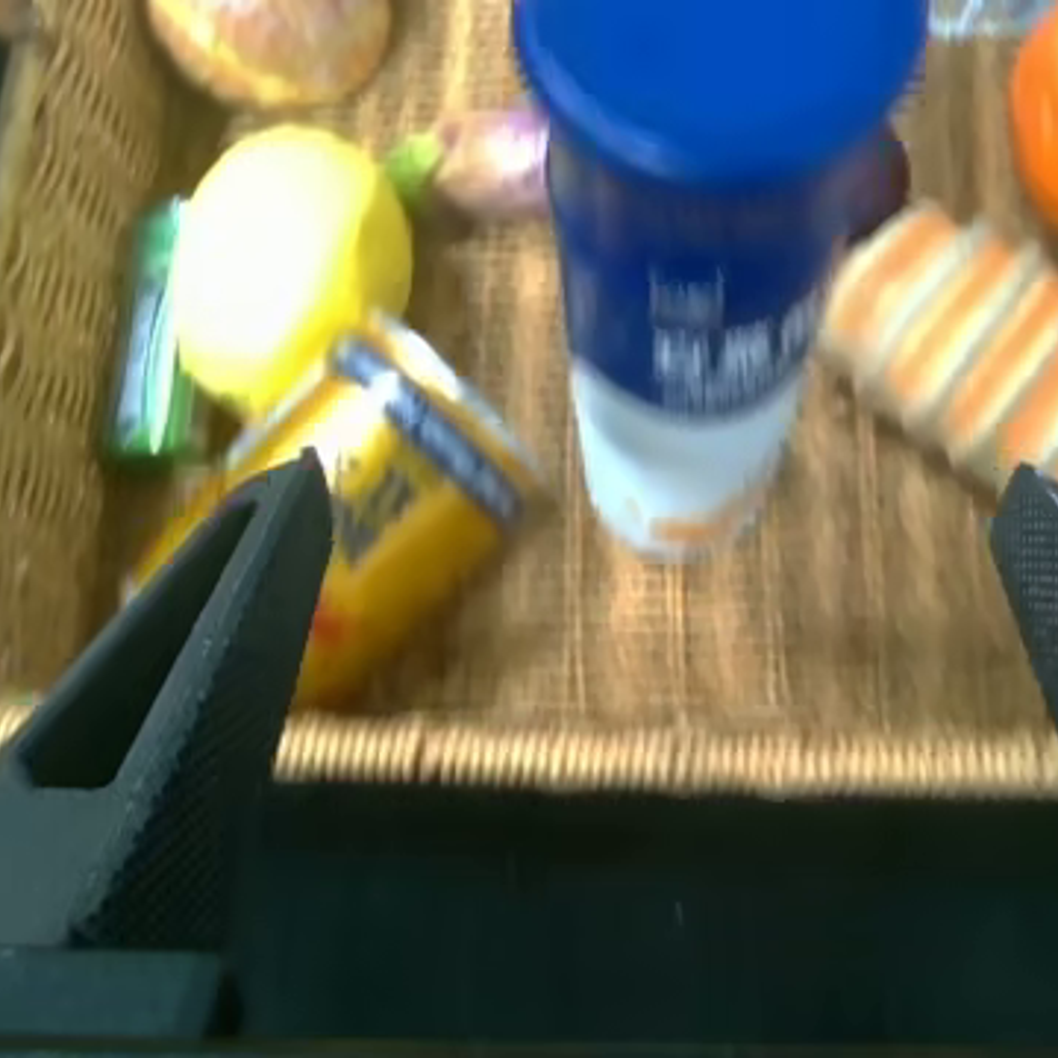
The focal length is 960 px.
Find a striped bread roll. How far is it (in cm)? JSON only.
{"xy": [1024, 368], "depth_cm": 23.9}
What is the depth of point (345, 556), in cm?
21.9
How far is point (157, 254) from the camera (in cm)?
29.4
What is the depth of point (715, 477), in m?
0.207
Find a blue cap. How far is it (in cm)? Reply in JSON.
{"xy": [718, 92], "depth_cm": 11.0}
